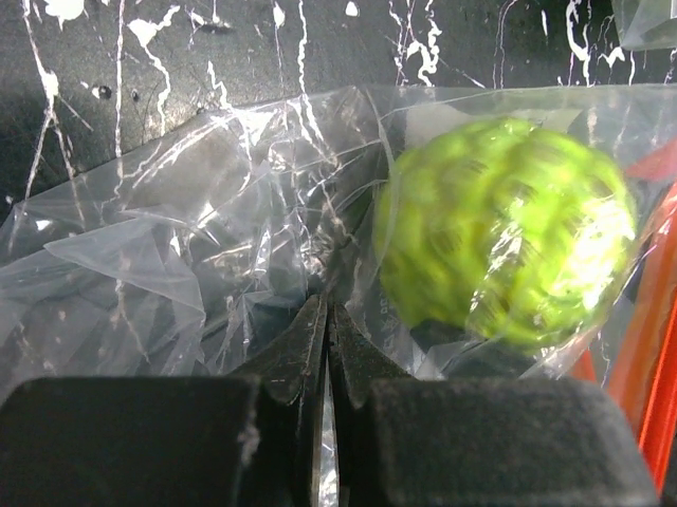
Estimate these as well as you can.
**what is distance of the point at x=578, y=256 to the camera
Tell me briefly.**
10.2 cm.

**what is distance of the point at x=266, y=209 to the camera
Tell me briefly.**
13.4 cm.

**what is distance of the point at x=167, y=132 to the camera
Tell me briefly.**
11.5 cm.

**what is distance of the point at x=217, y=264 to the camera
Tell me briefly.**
12.9 cm.

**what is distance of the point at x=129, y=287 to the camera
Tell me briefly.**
11.8 cm.

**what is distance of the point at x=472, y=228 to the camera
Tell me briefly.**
11.1 cm.

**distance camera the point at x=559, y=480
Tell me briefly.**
It's about 2.9 cm away.

